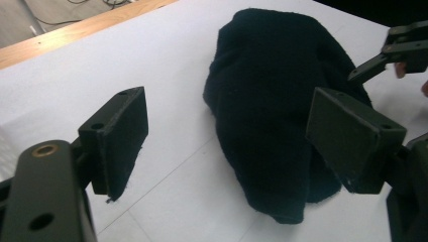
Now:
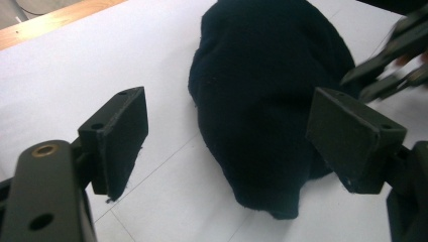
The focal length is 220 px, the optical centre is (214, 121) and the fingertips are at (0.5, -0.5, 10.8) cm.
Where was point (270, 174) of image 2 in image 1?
[278, 180]
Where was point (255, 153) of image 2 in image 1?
[265, 160]
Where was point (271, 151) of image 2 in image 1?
[279, 158]
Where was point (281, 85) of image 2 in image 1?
[290, 97]
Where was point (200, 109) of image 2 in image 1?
[218, 117]
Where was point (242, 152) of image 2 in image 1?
[253, 158]
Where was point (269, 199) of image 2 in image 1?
[276, 203]
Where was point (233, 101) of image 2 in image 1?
[247, 111]
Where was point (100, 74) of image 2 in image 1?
[117, 83]
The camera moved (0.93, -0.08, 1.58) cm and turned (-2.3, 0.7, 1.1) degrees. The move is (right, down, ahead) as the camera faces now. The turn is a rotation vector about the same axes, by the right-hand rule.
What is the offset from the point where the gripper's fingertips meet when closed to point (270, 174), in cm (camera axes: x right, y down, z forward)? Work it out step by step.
Same point in image 1: (278, 180)
Lens distortion: small
Corrected for the turn = (278, 180) rotated by (2.3, -0.7, -1.1) degrees = (276, 169)
Disparity in x = 276 − 270 = 6 px, too small to triangulate
Depth by eye ≈ 15.9 cm
Right of the camera = (x − centre x) × depth ÷ focal length = (270 − 214) × 15.9 ÷ 220 = 4.0 cm
Down from the camera = (y − centre y) × depth ÷ focal length = (174 − 121) × 15.9 ÷ 220 = 3.8 cm
From the fingertips = (right, down, depth) − fingertips = (4.0, 3.8, 15.9) − (0.5, -0.5, 10.8) = (3.5, 4.3, 5.1) cm
If I closed now, would that point be between the fingertips? no
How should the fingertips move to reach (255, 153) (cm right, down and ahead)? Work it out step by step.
Same point in image 1: (265, 160)
Lens distortion: small
Corrected for the turn = (265, 160) rotated by (2.3, -0.7, -1.1) degrees = (263, 150)
Disparity in x = 263 − 255 = 8 px, too small to triangulate
Depth by eye ≈ 16.2 cm
Right of the camera = (x − centre x) × depth ÷ focal length = (255 − 214) × 16.2 ÷ 220 = 3.0 cm
Down from the camera = (y − centre y) × depth ÷ focal length = (153 − 121) × 16.2 ÷ 220 = 2.4 cm
From the fingertips = (right, down, depth) − fingertips = (3.0, 2.4, 16.2) − (0.5, -0.5, 10.8) = (2.5, 2.9, 5.4) cm
If I closed now, would that point be between the fingertips? no
